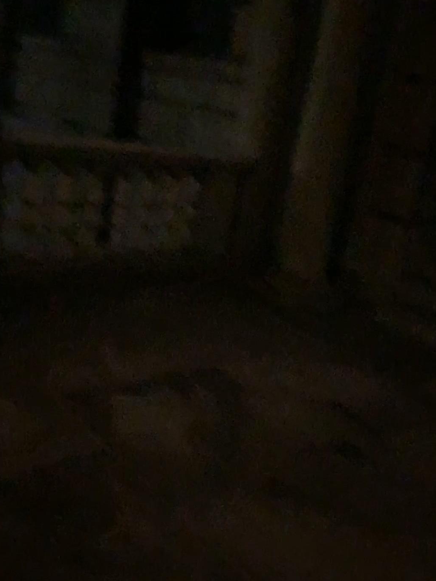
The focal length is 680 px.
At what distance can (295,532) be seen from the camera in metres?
2.48

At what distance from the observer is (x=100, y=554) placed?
2203 mm

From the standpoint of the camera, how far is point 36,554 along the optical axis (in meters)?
2.16

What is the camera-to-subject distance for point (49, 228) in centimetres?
448

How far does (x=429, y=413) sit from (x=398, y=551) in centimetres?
131

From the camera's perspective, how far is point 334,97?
15.6ft

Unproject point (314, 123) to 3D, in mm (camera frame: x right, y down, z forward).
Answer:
(699, -1206, 4825)

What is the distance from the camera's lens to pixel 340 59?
15.4ft

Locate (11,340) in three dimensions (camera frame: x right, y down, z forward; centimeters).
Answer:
(-112, 27, 371)

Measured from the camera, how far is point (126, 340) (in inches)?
157

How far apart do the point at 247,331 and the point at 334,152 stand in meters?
1.46

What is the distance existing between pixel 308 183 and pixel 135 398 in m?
2.34

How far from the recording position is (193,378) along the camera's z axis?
11.9ft

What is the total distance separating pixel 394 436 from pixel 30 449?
1.72m

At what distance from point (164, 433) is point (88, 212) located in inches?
82.8

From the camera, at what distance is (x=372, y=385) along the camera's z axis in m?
3.92

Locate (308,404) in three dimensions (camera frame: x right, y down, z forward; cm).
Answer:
(47, 60, 355)

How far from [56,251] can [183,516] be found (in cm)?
253
